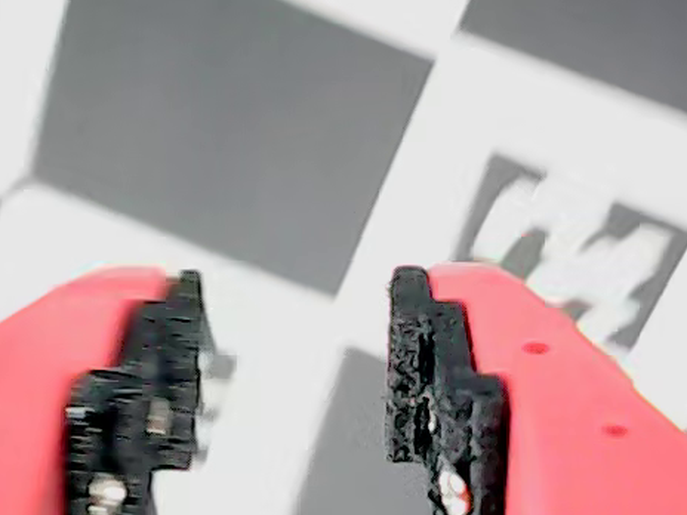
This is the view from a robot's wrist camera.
Question: How far back from the lens is the black-and-white checkered board at (237,107)?
Answer: about 31 cm

Question: Estimate depth: the point at (24,30).
Answer: about 31 cm

Question: is the point at (505,237) further away than 70 cm from cam
Answer: no

Question: What depth does the camera see the point at (273,219) at?
Answer: about 32 cm

Question: Let me know the depth of the point at (73,256).
Answer: about 33 cm

Question: What is the Euclidean distance between the black-and-white checkered board at (237,107) and the point at (273,219)?
Answer: about 4 cm

Question: I want to know how far the point at (649,147) is from the camera.
Answer: about 29 cm

Question: Work out how far the point at (381,253) is from the camera's viewpoint.
Answer: about 31 cm

